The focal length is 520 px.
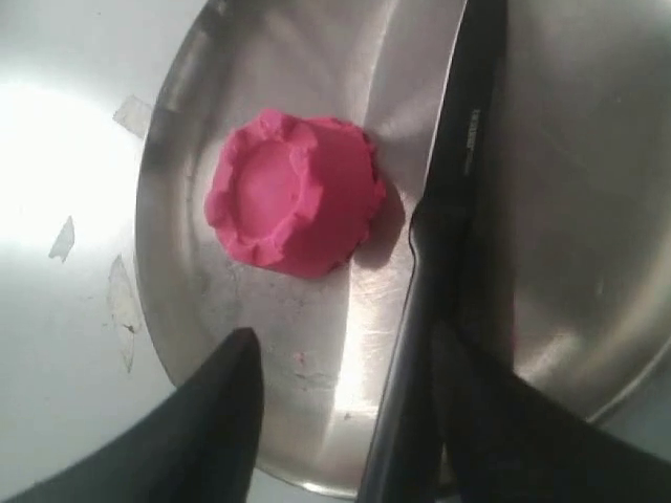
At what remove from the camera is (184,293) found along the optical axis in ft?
0.82

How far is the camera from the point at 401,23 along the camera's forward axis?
8.57 inches

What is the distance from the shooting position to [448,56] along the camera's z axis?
0.658 ft

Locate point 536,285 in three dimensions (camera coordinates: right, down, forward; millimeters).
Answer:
(63, 18, 162)

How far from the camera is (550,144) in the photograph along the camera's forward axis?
0.558 feet

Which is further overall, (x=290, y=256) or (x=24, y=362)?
(x=24, y=362)

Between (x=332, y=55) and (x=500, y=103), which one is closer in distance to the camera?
(x=500, y=103)

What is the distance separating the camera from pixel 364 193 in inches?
7.71

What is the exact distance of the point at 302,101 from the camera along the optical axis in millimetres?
239

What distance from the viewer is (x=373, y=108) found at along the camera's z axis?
0.705 ft

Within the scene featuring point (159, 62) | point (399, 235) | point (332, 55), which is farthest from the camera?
point (159, 62)

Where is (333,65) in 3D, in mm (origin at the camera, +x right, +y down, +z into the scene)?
(0, -73, 233)

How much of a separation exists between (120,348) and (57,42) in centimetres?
27.6

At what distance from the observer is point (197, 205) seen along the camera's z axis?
26.1 centimetres

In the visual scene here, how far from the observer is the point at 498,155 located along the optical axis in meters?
0.18

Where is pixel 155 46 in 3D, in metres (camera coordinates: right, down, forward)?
(-0.113, -0.115, 0.329)

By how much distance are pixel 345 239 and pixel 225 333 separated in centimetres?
7.5

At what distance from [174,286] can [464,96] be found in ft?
0.53

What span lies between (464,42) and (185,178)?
0.506ft

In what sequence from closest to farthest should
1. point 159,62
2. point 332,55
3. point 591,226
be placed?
point 591,226
point 332,55
point 159,62

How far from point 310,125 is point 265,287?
0.242 feet

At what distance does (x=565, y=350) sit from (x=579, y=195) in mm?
48

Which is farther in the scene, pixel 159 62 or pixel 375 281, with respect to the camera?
pixel 159 62
